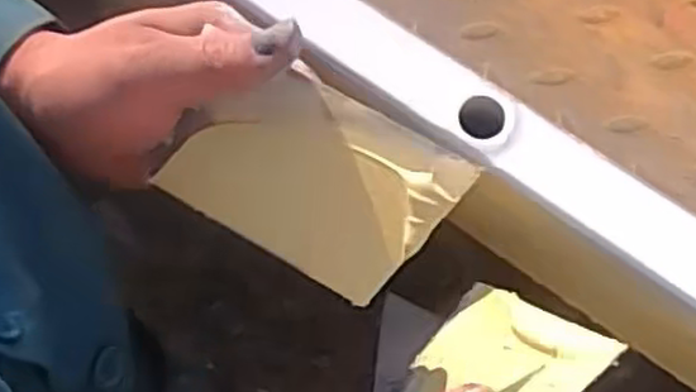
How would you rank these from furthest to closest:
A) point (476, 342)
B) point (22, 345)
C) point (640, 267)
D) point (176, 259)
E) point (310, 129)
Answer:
point (176, 259) → point (476, 342) → point (640, 267) → point (310, 129) → point (22, 345)

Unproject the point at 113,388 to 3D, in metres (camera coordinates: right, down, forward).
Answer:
(-0.108, 0.089, 0.412)

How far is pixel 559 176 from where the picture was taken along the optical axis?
41.6cm

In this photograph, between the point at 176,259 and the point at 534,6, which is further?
the point at 176,259

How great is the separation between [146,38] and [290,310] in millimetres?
1165

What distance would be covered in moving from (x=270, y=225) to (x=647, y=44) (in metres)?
0.246

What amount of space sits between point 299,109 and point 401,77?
0.265ft

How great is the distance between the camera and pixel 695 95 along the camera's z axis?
48.1cm

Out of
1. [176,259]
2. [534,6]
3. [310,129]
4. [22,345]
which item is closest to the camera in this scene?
[22,345]

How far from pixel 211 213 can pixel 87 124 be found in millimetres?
64

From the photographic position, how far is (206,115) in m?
0.382

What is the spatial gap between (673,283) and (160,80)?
0.245m

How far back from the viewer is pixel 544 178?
0.417 metres

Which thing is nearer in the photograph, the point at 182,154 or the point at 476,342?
the point at 182,154

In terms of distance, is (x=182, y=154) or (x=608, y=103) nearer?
(x=182, y=154)

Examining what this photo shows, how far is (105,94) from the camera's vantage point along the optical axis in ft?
1.198

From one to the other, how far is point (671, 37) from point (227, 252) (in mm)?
1122

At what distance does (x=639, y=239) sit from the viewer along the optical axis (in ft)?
1.338

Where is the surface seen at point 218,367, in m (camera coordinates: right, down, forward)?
(-0.213, 0.282, 1.469)

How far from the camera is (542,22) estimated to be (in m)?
0.493

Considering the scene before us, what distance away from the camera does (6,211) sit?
13.93 inches

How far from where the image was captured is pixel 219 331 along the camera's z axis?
1495 mm

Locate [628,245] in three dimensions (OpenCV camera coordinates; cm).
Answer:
(13.0, 2.3, 40.8)
